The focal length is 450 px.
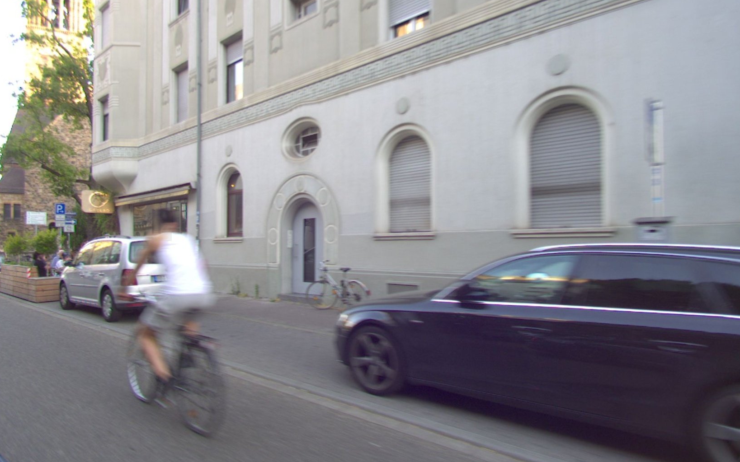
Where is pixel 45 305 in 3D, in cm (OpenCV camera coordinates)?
(-835, 187, 1121)

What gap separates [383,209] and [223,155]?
6.11 meters

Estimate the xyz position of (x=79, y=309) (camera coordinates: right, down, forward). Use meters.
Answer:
(-6.77, 1.78, 10.20)

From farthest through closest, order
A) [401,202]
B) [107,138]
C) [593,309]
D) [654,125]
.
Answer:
[107,138] → [401,202] → [654,125] → [593,309]

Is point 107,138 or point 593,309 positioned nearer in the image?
point 593,309

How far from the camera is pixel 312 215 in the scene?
36.1ft

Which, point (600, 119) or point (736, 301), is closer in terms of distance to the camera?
point (736, 301)

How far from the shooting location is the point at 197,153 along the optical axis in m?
13.8

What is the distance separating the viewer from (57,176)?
30275 mm

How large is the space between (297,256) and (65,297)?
5341mm

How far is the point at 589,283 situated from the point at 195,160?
1321cm

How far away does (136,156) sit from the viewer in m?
16.9

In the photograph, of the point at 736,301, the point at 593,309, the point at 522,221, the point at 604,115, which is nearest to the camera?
the point at 736,301

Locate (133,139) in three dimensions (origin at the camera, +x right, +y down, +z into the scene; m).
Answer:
(-9.05, -3.41, 16.85)

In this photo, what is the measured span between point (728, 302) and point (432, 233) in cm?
569

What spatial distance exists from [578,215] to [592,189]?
0.43 m

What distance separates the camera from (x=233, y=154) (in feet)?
41.7

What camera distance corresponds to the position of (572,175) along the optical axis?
7.19 metres

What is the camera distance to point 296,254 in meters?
11.3

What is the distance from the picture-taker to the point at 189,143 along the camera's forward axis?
1427 cm

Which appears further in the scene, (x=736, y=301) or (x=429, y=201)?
(x=429, y=201)

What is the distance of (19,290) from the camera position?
40.2 feet

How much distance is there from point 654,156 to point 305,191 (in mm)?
6990
